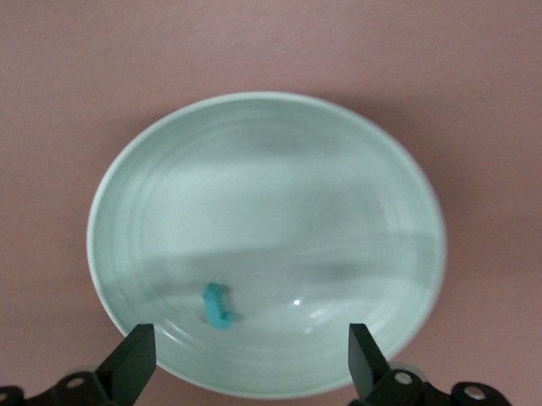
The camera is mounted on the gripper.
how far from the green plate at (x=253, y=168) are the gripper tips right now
8.6 cm

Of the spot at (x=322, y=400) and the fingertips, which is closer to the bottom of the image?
the spot at (x=322, y=400)

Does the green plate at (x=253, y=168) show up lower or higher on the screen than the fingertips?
higher

